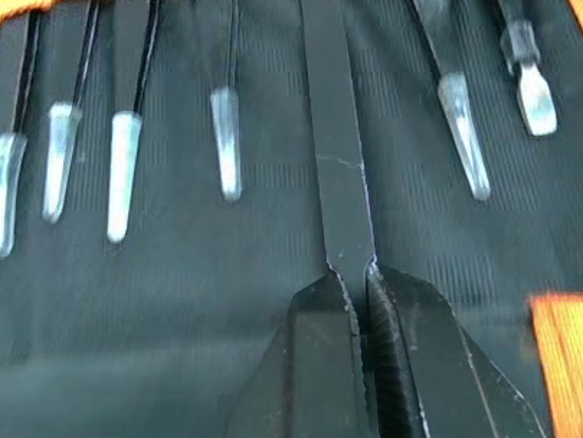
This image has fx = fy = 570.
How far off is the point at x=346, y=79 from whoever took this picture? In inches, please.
5 inches
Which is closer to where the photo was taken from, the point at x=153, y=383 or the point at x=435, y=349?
The point at x=435, y=349
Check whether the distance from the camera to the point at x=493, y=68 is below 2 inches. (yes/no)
No
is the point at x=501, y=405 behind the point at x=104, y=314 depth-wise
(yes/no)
No
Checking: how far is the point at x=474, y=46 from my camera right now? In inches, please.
5 inches
